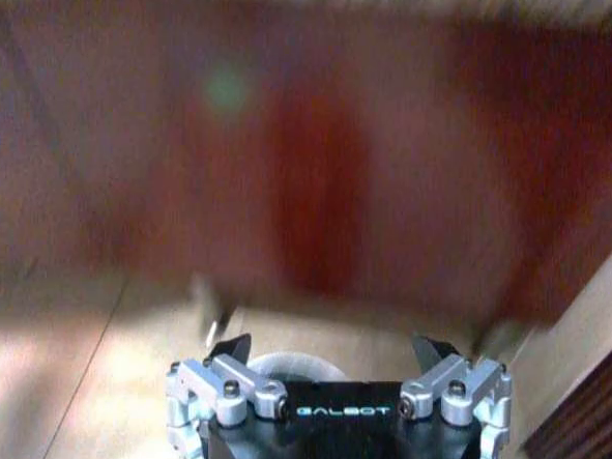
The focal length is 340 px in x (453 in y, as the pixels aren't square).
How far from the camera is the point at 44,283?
2.753 ft

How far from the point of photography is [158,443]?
0.624 meters

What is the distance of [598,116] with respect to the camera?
341 mm

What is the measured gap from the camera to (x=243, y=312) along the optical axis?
0.791 meters

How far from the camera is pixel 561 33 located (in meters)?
0.301

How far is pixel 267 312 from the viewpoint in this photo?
798 mm

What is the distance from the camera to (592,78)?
320mm
